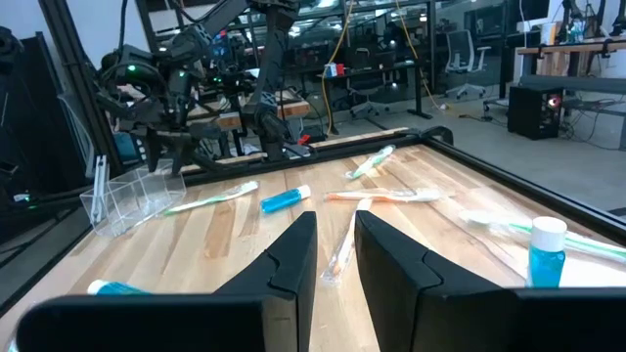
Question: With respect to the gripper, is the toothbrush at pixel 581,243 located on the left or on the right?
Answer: right

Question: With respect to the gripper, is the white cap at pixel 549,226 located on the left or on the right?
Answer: right

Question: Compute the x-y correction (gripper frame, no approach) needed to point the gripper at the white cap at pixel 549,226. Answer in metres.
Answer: right: 0.176, then down: 0.070

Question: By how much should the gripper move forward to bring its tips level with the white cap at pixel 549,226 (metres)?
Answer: 0.124

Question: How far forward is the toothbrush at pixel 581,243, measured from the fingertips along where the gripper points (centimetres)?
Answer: 20.5

